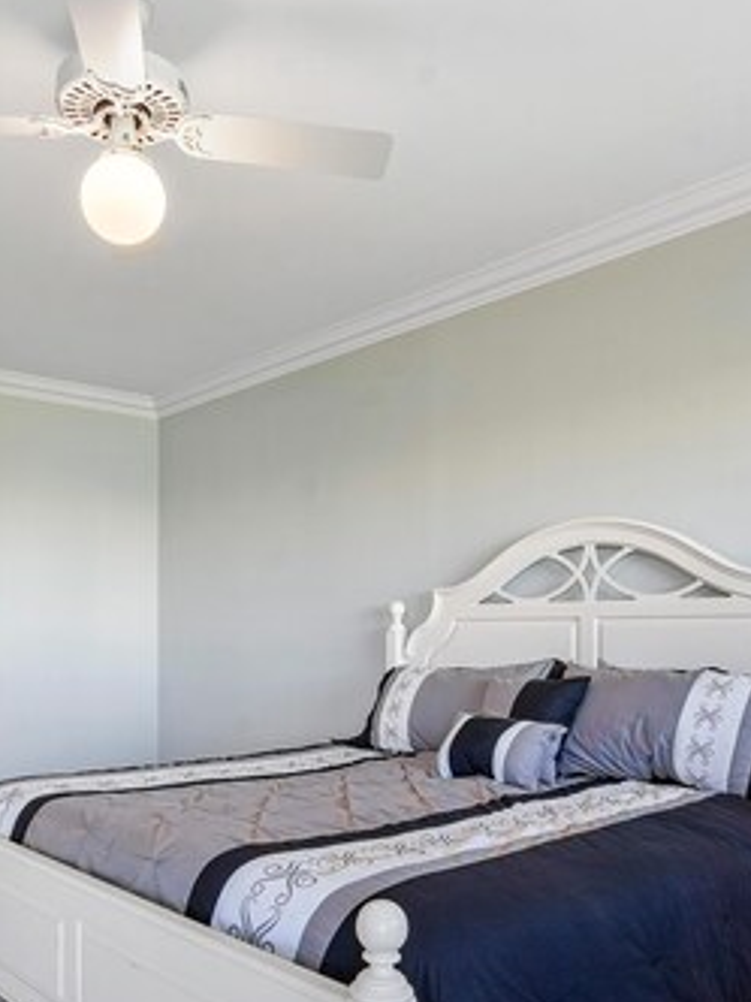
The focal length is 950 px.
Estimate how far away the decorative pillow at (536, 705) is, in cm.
309.3
